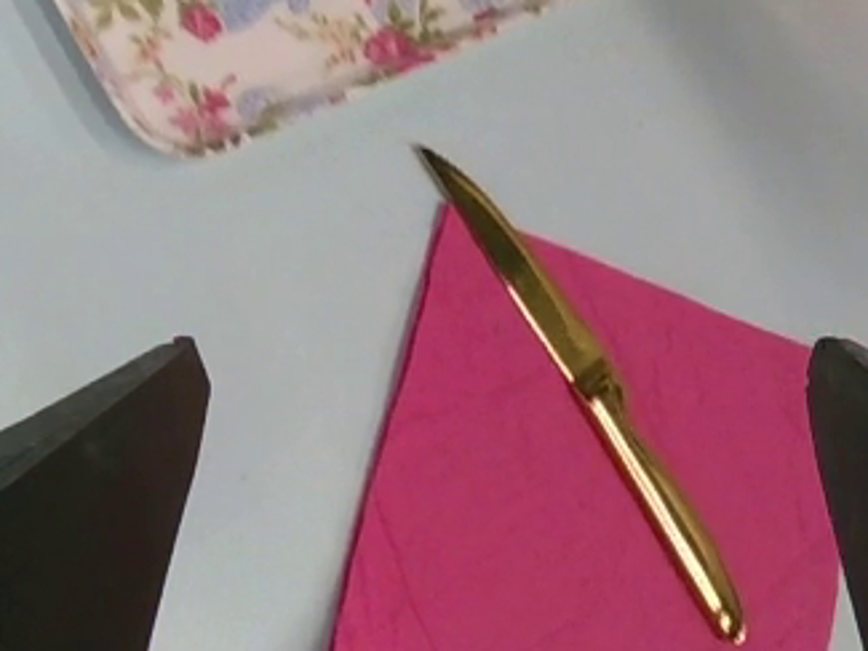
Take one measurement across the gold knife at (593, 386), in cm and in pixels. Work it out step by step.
True size ≈ 20.5 cm
Opposite edges: (453, 163), (744, 626)
Apparent size = √((744 − 453)² + (626 − 163)²) = 547 px
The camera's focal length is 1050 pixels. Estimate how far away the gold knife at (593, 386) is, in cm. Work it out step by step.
Distance from the camera = focal length × true size ÷ apparent size = 1050 × 20.5 ÷ 547 = 39.4 cm
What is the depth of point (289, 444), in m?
0.333
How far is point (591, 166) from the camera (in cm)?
41.1
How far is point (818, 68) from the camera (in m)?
0.483
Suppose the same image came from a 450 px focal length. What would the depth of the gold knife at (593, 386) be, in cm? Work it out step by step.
Distance from the camera = focal length × true size ÷ apparent size = 450 × 20.5 ÷ 547 = 16.9 cm
